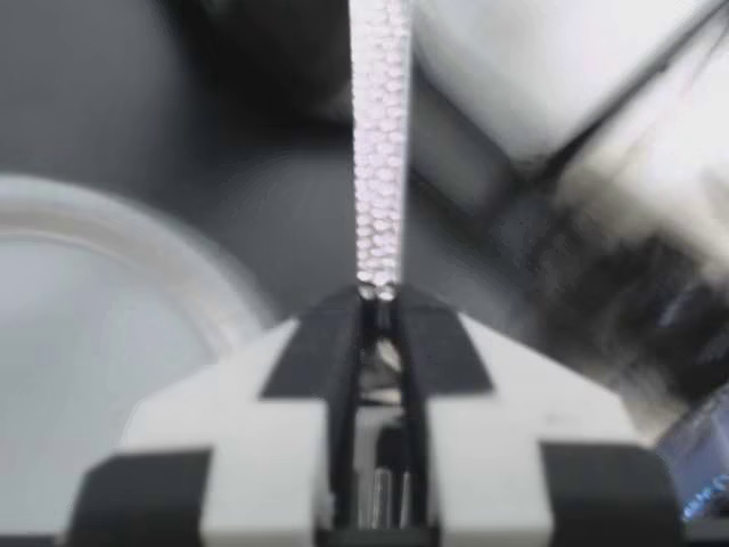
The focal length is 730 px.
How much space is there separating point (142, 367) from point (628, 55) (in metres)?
0.672

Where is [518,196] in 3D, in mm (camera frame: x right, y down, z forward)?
(123, -69, 683)

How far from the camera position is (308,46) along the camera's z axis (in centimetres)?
56.8

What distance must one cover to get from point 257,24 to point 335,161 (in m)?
0.120

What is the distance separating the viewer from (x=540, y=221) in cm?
68.9

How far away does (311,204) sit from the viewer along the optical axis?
51.7 centimetres

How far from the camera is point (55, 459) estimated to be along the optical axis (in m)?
0.313

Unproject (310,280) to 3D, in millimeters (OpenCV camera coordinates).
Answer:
(-50, 7, 475)

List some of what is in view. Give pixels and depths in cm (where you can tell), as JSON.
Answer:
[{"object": "plate", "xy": [104, 343], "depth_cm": 35.8}, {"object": "textured handle", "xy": [378, 171]}]

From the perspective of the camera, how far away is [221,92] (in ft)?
1.725

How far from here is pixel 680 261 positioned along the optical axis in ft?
2.703

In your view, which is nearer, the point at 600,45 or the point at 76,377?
the point at 76,377

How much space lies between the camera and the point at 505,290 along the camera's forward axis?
0.611 meters

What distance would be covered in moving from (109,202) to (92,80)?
0.110m

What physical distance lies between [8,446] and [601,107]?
66.7 cm

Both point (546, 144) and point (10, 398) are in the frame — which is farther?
point (546, 144)

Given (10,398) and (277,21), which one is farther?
(277,21)

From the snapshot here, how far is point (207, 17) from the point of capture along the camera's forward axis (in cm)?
56.6
